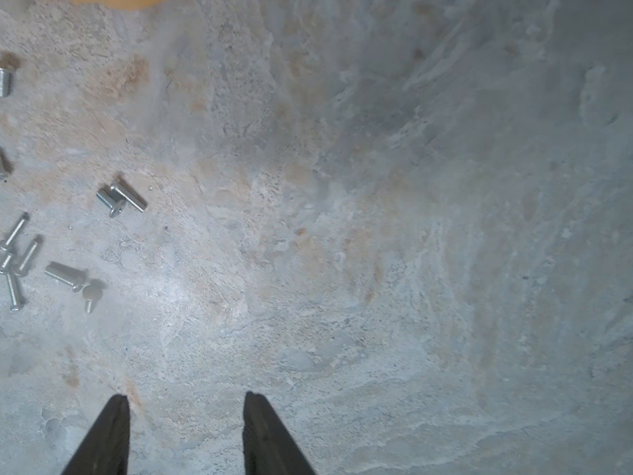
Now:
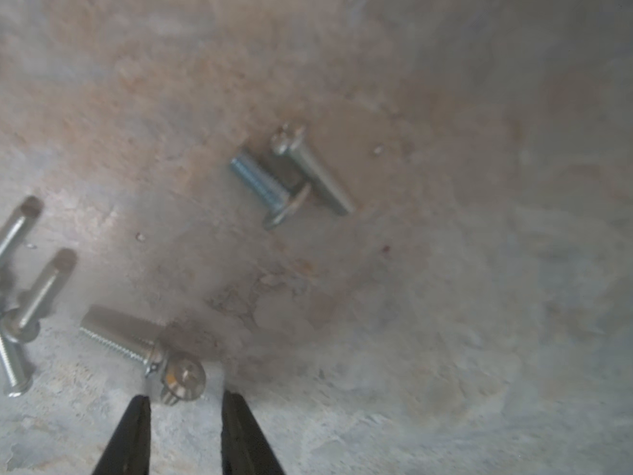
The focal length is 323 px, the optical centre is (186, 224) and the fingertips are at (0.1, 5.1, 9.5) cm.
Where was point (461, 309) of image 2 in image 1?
[206, 253]
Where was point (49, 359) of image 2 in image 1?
[32, 293]
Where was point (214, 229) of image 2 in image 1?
[98, 222]
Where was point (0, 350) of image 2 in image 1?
[9, 282]
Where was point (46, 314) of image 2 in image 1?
[31, 268]
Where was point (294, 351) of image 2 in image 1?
[143, 281]
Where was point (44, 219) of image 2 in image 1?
[31, 221]
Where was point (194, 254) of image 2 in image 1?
[92, 234]
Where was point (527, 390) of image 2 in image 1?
[253, 296]
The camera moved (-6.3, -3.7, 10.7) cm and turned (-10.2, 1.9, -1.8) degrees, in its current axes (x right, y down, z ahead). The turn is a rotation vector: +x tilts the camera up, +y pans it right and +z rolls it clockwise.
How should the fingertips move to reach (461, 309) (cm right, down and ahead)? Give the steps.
Same point in image 1: (206, 253)
Lens distortion: small
With the camera's turn undone = (206, 253) rotated by (10.2, -1.9, 1.8) degrees = (195, 196)
Shift in x = 195 - 461 = -266 px
Pixels from centre = 195 - 186 = 9 px
Depth = (focal length * move right - pixels from centre * move ahead) / shift = (323 * (-6.3) - 9 * 10.7) / (-266) = (-2034.9 - 96.3) / (-266) = -2131.2 / (-266) = 8.0 cm
Right of the camera = (x - centre x) * depth / focal length = (461 - 186) * 8.0 / 323 = 6.8 cm
Down from the camera = (y - centre y) * depth / focal length = (309 - 224) * 8.0 / 323 = 2.1 cm
From the fingertips = (right, down, depth) - fingertips = (6.8, 2.1, 8.0) - (0.1, 5.1, 9.5) = (6.7, -3.0, -1.5) cm
If I closed now, would that point be between the fingertips? no
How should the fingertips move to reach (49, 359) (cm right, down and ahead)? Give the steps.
Same point in image 1: (32, 293)
Lens distortion: small
With the camera's turn undone = (32, 293) rotated by (10.2, -1.9, 1.8) degrees = (21, 230)
Shift in y = 230 - 359 = -129 px
Pixels from centre = 230 - 224 = 6 px
Depth = (focal length * move down - pixels from centre * move ahead) / shift = (323 * (-3.7) - 6 * 10.7) / (-129) = (-1195.1 - 64.2) / (-129) = -1259.3 / (-129) = 9.8 cm
Right of the camera: about -4.1 cm
Down from the camera: about 3.8 cm
From the fingertips = (right, down, depth) - fingertips = (-4.1, 3.8, 9.8) - (0.1, 5.1, 9.5) = (-4.2, -1.3, 0.3) cm
If I closed now, would that point be between the fingertips? maybe
